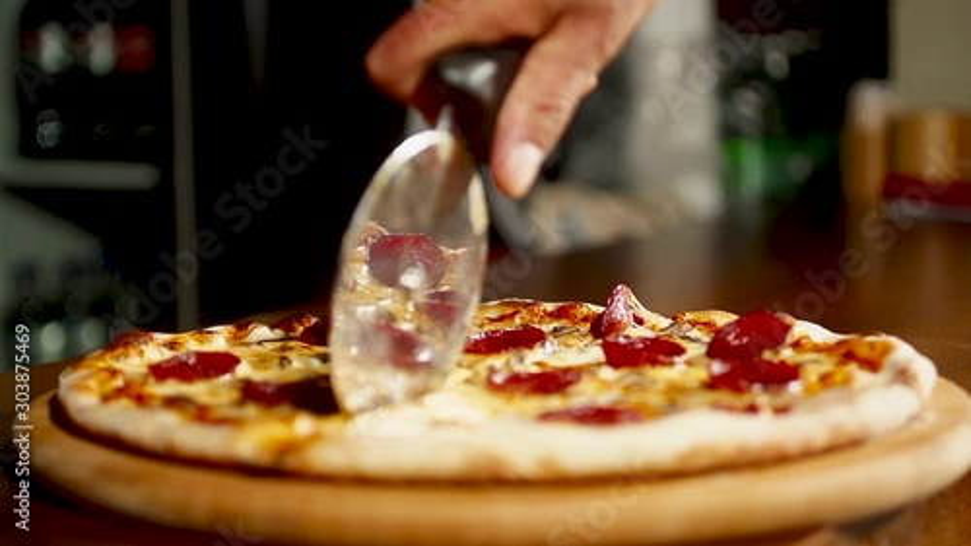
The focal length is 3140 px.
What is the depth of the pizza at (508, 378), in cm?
108.7
